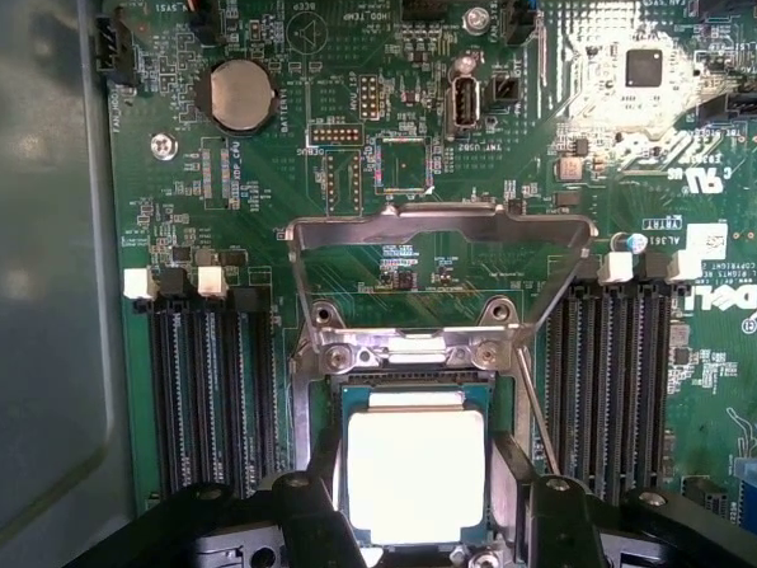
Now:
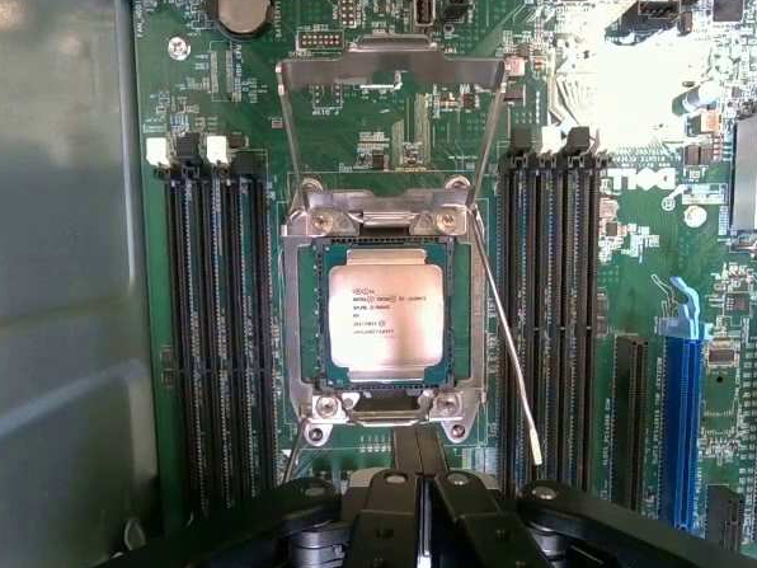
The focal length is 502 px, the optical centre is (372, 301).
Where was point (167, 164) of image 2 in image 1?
[149, 297]
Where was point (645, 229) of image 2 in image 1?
[721, 355]
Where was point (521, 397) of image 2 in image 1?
hidden
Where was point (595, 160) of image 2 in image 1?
[670, 288]
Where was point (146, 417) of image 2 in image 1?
out of view
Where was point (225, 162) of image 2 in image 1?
[220, 294]
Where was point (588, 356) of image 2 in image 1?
hidden
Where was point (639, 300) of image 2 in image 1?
[712, 437]
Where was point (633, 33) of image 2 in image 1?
[711, 126]
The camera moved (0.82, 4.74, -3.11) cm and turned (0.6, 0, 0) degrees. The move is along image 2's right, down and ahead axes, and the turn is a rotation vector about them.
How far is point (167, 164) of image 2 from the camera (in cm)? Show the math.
Same point in image 1: (149, 297)
Lens distortion: small
With the camera's turn undone = (149, 297) rotated by (-0.6, 0, 0) degrees = (149, 302)
Parallax in y = 302 − 164 = 138 px
Pixels from centre = 302 − 301 = 1 px
Depth = (focal length × move down − pixels from centre × move ahead) ÷ parallax = (502 × 4.74 − 1 × (-3.11)) ÷ 138 = (2379.48 − (-3.11)) ÷ 138 = 2382.59 ÷ 138 = 17.3 cm
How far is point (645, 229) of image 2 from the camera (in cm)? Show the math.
Same point in image 1: (721, 355)
Lens distortion: small
With the camera's turn undone = (721, 355) rotated by (-0.6, 0, 0) degrees = (721, 360)
Parallax in y = 360 − 229 = 131 px
Pixels from centre = 360 − 301 = 59 px
Depth = (focal length × move down − pixels from centre × move ahead) ÷ parallax = (502 × 4.74 − 59 × (-3.11)) ÷ 131 = (2379.48 − (-183.49)) ÷ 131 = 2562.97 ÷ 131 = 19.6 cm
